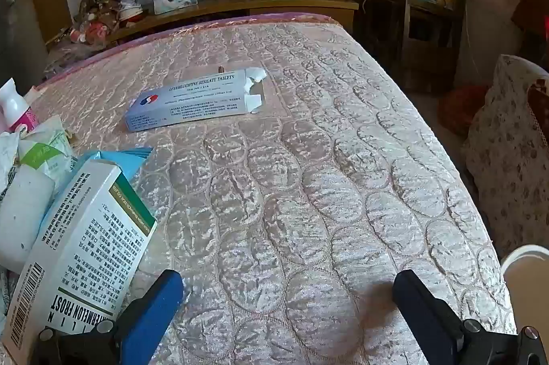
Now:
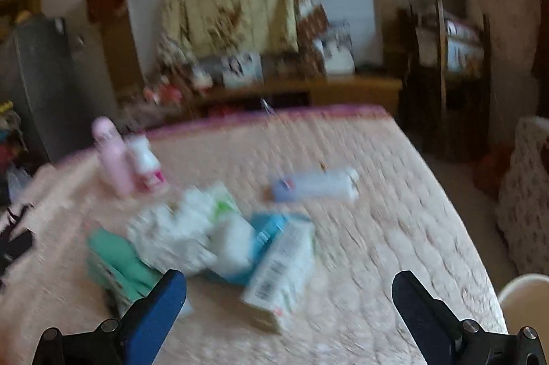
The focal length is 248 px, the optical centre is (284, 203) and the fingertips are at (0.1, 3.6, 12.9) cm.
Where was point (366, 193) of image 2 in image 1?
[280, 104]
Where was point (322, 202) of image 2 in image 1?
[201, 123]
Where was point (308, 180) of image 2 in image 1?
[182, 90]
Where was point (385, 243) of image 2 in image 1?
[303, 197]
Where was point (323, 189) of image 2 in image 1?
[202, 101]
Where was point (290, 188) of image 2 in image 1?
[149, 105]
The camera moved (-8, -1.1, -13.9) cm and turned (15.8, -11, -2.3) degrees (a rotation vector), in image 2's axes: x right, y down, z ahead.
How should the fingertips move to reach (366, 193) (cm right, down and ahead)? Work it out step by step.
Match in image 1: (280, 104)
Lens distortion: too large to triangulate
Depth ≈ 34.3 cm
Right of the camera ≈ 11.8 cm
Down from the camera ≈ -1.5 cm
Offset = (right, down, depth) − fingertips = (11.8, -1.5, 34.3) − (0.1, 3.6, 12.9) = (11.7, -5.1, 21.4) cm
Is that point where the fingertips would close? no
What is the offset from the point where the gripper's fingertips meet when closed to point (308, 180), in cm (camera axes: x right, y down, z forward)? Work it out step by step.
Match in image 1: (182, 90)
Lens distortion: too large to triangulate
Depth ≈ 35.1 cm
Right of the camera = (x − centre x) × depth ÷ focal length = (308 − 284) × 35.1 ÷ 248 = 3.4 cm
Down from the camera = (y − centre y) × depth ÷ focal length = (180 − 203) × 35.1 ÷ 248 = -3.3 cm
Offset = (right, down, depth) − fingertips = (3.4, -3.3, 35.1) − (0.1, 3.6, 12.9) = (3.3, -6.9, 22.2) cm
Is that point where the fingertips would close? no
